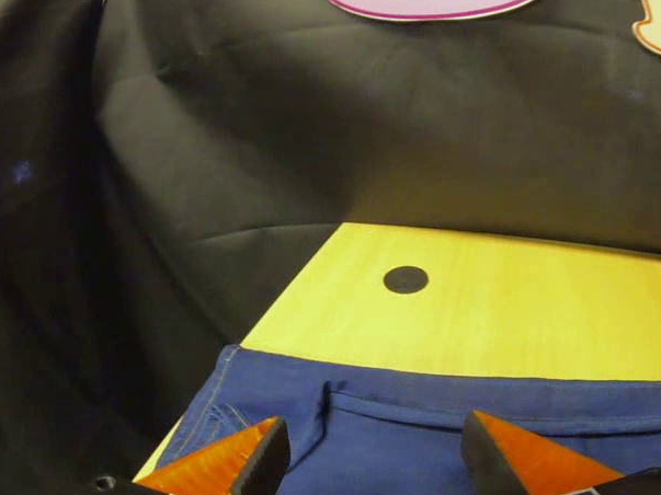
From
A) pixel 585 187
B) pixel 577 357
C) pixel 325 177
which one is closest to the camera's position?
pixel 577 357

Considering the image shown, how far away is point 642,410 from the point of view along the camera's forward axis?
0.521 ft

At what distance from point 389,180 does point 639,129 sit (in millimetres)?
333

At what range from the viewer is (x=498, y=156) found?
367 millimetres

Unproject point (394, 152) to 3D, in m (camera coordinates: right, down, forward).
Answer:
(0.078, -0.138, 0.426)

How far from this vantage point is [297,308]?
1.254 ft

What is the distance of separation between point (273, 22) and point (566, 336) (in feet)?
1.726

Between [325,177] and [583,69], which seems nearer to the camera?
[583,69]

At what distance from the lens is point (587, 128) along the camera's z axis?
11.62 inches

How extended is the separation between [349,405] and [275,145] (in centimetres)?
40.4

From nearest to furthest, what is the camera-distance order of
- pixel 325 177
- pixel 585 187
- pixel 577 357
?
pixel 577 357 < pixel 585 187 < pixel 325 177

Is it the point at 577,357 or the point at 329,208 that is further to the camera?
the point at 329,208

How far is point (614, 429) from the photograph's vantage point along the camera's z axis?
0.504ft

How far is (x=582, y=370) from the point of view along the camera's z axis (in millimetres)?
221

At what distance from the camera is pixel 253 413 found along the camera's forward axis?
25.4cm

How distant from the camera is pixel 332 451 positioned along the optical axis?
216 millimetres

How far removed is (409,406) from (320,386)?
0.074 m

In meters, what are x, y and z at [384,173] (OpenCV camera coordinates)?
(0.069, -0.112, 0.450)

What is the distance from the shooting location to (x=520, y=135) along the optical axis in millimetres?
339

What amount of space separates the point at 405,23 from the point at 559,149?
0.239 meters

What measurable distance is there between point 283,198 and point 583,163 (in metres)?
0.426

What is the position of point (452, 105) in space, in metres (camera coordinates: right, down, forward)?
(0.133, -0.189, 0.355)
